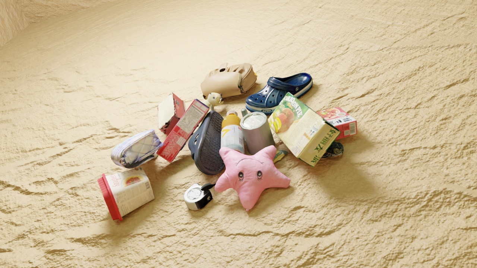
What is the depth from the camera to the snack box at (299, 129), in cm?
92.3
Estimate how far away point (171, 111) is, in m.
1.150
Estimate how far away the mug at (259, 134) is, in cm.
100.1
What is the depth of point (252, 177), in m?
0.843
